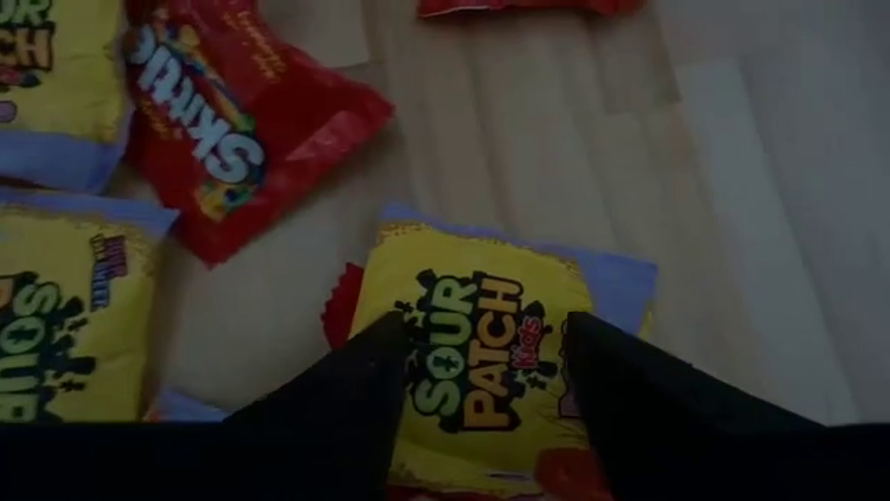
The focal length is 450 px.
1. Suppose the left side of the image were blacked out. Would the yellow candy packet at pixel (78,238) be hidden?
yes
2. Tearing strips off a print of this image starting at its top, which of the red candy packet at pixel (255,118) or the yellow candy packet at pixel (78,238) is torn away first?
the red candy packet
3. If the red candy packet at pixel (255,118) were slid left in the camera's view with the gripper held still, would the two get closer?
no
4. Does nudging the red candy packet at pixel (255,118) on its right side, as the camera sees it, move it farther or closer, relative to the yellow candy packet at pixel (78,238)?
closer
